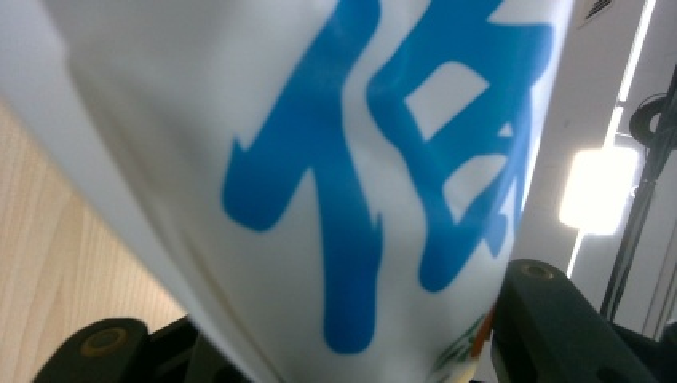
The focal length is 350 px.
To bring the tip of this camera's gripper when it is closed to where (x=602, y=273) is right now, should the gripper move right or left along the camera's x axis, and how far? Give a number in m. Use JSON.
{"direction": "right", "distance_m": 1.056}

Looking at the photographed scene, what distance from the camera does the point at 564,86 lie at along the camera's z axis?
1818mm

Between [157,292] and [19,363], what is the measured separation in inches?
3.77

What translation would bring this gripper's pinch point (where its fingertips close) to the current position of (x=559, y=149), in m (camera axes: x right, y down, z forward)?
(1.144, -0.233, 1.669)

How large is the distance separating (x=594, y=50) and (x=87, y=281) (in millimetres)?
2232

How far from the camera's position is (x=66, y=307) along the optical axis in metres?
0.161

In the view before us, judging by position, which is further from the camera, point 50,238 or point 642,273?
point 642,273

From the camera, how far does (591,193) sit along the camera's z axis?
149.7cm

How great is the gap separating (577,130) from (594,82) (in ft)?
0.785

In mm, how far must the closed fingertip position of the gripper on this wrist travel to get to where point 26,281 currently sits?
139

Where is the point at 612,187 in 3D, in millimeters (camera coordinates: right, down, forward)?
(1125, -20, 1403)

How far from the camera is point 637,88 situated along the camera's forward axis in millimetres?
1534

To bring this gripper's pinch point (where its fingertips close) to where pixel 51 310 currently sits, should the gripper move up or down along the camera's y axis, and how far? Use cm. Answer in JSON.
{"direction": "down", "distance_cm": 4.4}

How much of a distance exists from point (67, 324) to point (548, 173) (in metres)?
2.073

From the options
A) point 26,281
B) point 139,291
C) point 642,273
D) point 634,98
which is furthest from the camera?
point 634,98

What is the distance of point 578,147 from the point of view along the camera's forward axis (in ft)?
5.552

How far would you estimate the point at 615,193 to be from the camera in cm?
138.5

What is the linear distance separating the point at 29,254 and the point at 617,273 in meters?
1.711

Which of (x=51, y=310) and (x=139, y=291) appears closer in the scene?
(x=51, y=310)

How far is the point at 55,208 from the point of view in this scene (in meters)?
0.146

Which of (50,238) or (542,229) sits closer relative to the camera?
(50,238)

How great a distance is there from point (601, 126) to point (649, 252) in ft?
2.087

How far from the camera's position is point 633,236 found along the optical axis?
4.163 feet

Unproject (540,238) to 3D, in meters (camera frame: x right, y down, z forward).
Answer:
(1.048, 0.237, 1.774)

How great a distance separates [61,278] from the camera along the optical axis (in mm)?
155

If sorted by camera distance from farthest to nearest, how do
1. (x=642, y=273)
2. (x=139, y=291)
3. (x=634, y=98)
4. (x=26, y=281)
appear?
1. (x=634, y=98)
2. (x=642, y=273)
3. (x=139, y=291)
4. (x=26, y=281)

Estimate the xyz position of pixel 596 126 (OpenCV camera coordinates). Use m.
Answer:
(1.235, -0.313, 1.636)
